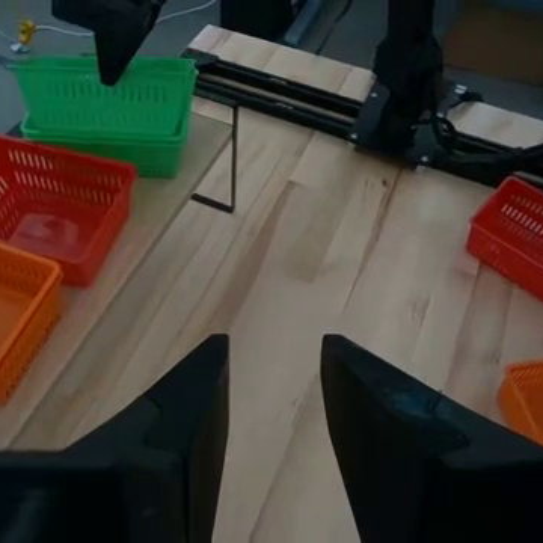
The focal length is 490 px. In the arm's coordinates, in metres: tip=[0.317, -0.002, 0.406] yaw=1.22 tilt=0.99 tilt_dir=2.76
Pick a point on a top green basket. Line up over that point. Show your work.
Top green basket: pixel (76, 106)
Going straight down, the gripper lands: below the image
Offset right in the image: about -0.154 m
Offset up in the image: about 0.345 m
Image right, in the arm's axes = (cos(yaw), sin(yaw)) = (cos(1.22), sin(1.22)) = (0.344, 0.939)
Image up, in the arm's axes = (-sin(yaw), cos(yaw)) = (-0.939, 0.344)
Move = offset right * image right + offset up * image up = -0.154 * (0.344, 0.939) + 0.345 * (-0.939, 0.344) = (-0.377, -0.026) m
New position = tip + move = (0.317, -0.002) + (-0.377, -0.026) = (-0.060, -0.028) m
Distance to move = sqrt((-0.377)^2 + (-0.026)^2) = 0.378 m
Lined up already (within 0.02 m)? 0.378 >= 0.02, so no
